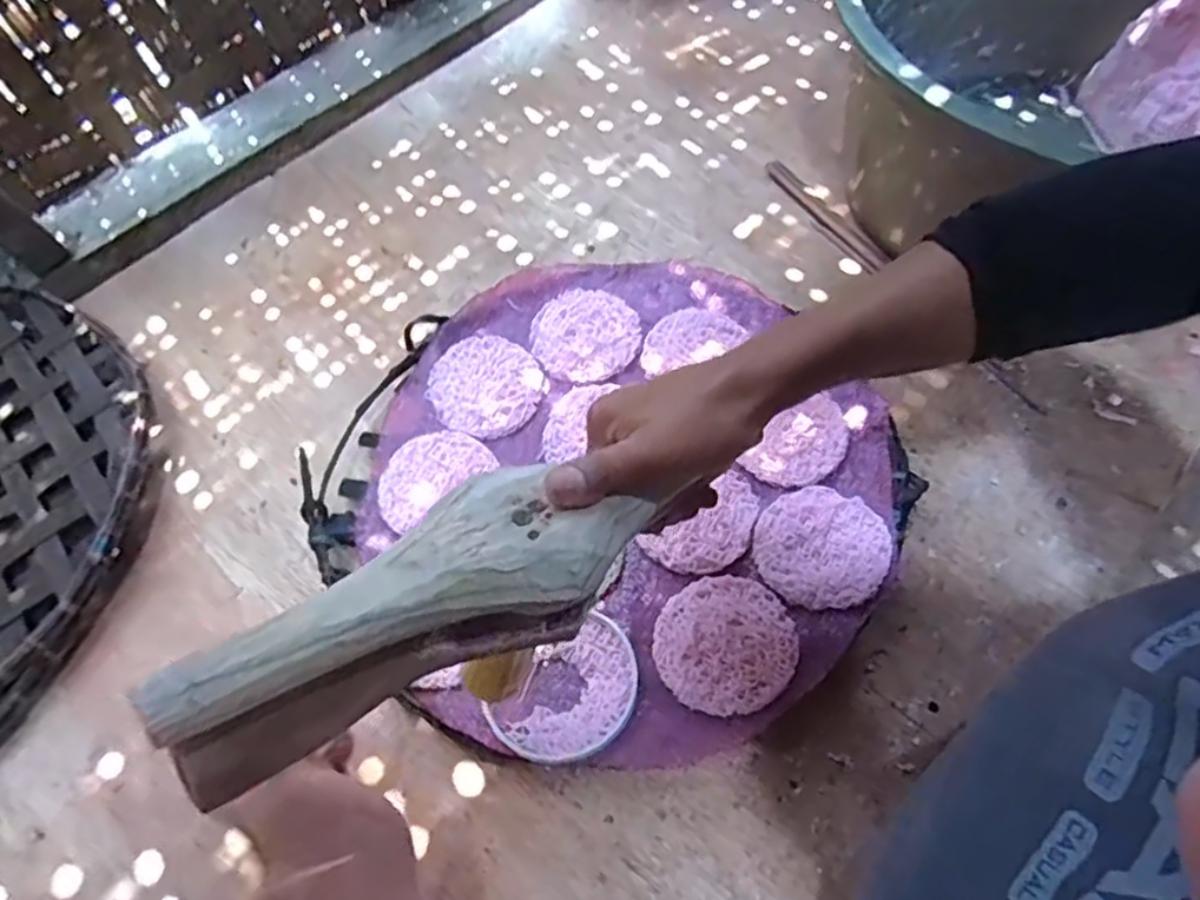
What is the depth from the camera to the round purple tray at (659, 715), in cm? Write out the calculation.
Edge pixels: (300, 511), (912, 511)
True size across the line of sight ≈ 41.4 cm
Apparent size = 912 - 300 = 612 px
Focal length ≈ 730 px
Distance = focal length · true size / apparent size = 730 · 41.4 / 612 = 49.4 cm
